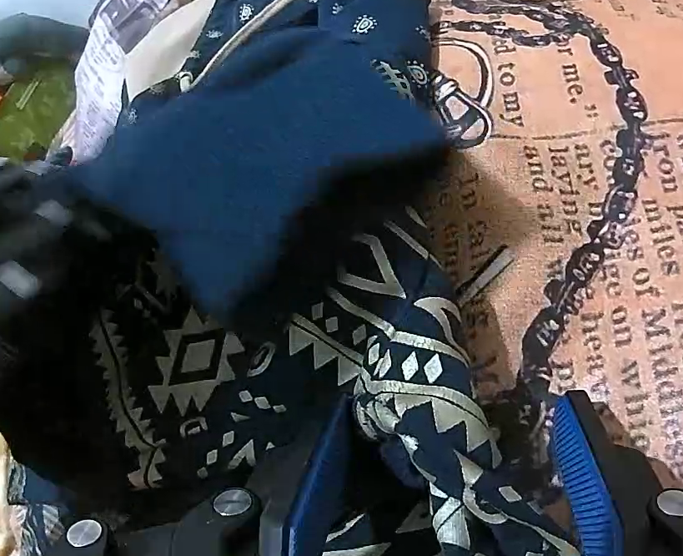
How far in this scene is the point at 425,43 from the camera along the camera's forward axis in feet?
0.579

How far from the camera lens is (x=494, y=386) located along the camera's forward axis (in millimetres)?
124

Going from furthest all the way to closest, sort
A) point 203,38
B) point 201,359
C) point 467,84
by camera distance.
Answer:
point 203,38, point 467,84, point 201,359

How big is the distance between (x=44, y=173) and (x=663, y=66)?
0.205 m

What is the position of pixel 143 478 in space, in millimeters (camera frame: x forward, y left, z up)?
(136, 61, -58)

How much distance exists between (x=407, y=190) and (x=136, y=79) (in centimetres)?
29.1

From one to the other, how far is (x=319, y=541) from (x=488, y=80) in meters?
0.151

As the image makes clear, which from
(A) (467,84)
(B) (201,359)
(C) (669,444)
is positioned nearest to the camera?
(C) (669,444)

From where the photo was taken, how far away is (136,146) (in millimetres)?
126

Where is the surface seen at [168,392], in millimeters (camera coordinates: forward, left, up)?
(143, 52, -33)

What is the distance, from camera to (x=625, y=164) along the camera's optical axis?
5.36 inches

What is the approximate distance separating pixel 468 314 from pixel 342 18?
127mm

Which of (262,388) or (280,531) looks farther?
(262,388)

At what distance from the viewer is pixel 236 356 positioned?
0.137 m

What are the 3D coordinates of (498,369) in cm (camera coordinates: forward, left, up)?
(12.5, -3.9, -2.3)

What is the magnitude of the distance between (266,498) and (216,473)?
5.3 centimetres

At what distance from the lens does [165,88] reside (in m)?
0.282

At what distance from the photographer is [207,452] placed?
13.2 centimetres

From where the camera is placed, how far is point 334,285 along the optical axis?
12.4 centimetres

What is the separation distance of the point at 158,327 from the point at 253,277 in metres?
0.060

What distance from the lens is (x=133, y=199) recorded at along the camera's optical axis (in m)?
0.120

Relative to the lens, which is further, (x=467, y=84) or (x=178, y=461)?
(x=467, y=84)

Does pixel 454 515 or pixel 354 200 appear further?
pixel 354 200
